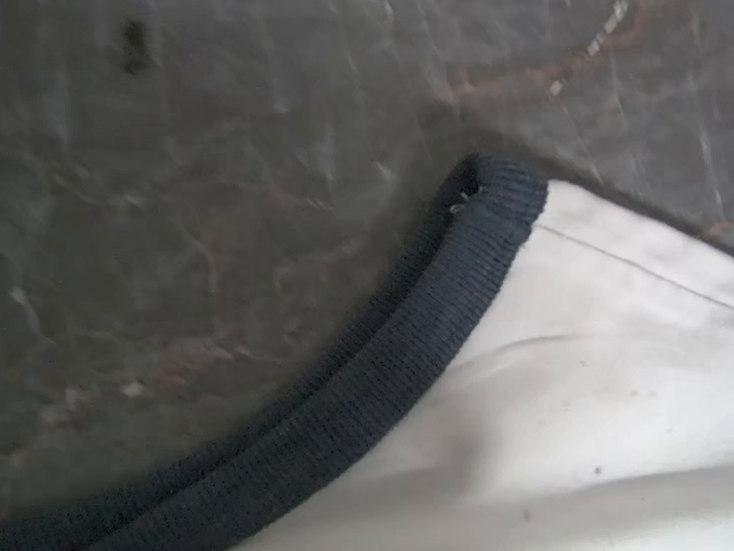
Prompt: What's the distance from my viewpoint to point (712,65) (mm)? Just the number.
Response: 147

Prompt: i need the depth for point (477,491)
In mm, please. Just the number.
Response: 116

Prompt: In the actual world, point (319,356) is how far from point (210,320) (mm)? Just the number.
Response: 24

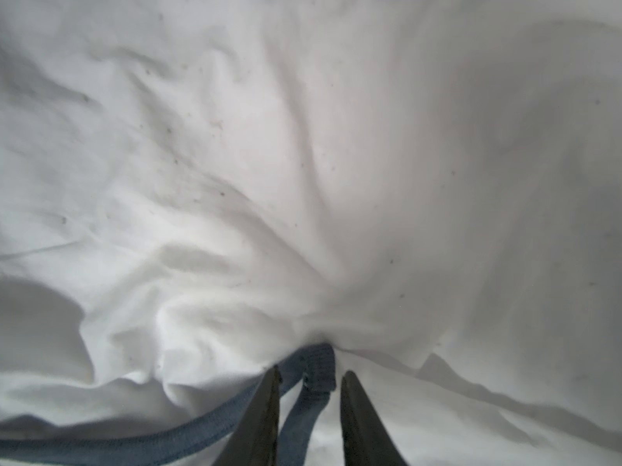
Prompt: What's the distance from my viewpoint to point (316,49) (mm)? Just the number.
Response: 120

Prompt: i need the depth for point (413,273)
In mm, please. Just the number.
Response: 131

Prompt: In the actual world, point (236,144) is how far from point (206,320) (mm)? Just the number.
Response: 79

